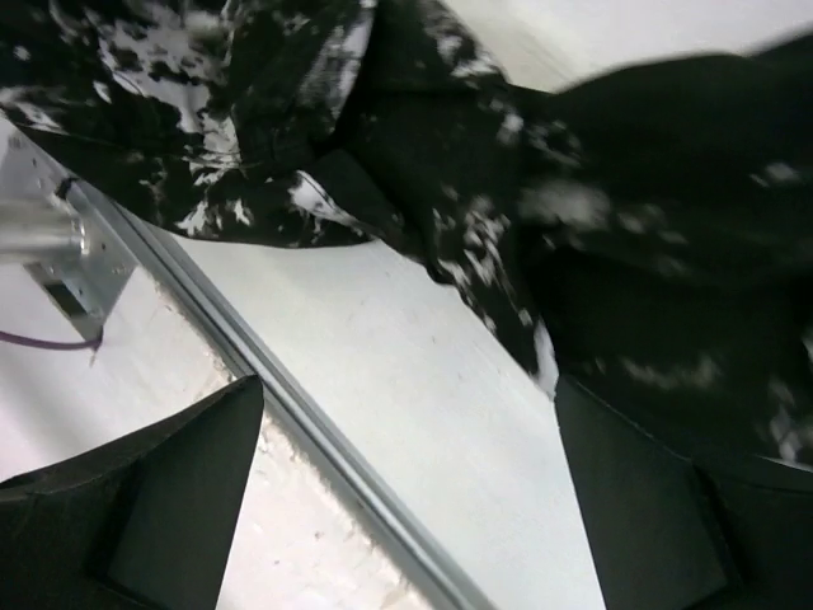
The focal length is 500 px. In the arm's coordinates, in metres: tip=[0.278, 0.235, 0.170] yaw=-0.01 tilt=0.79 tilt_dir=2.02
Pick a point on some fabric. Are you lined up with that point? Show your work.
Fabric: pixel (619, 216)
Going straight down, the gripper lands at: (505, 319)
Error right in the picture ~ 0.053 m
Error up in the picture ~ 0.054 m
Picture right, in the arm's axes = (cos(yaw), sin(yaw)) = (cos(-0.01), sin(-0.01)) = (1.000, -0.010)
Picture up, in the arm's axes = (-sin(yaw), cos(yaw)) = (0.010, 1.000)
Move = error right * picture right + error up * picture up = 0.053 * (1.000, -0.010) + 0.054 * (0.010, 1.000) = (0.054, 0.053) m
Goal = tip + move = (0.278, 0.235) + (0.054, 0.053) = (0.332, 0.288) m
Distance to move = sqrt(0.054**2 + 0.053**2) = 0.076 m
Lined up (within 0.02 m)? 0.076 >= 0.02, so no
